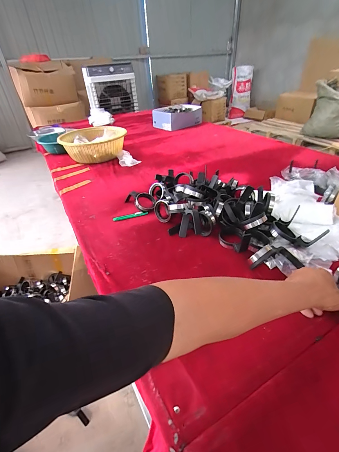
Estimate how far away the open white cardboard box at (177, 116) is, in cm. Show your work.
Edge pixels: (152, 122), (202, 113)
Actual size ≈ 39.4 cm
Size in pixels = √((202 - 152)² + (122 - 113)²) = 51 px
Focal length ≈ 230 px
Distance from the camera = focal length · actual size / size in pixels = 230 · 39.4 / 51 = 177.7 cm
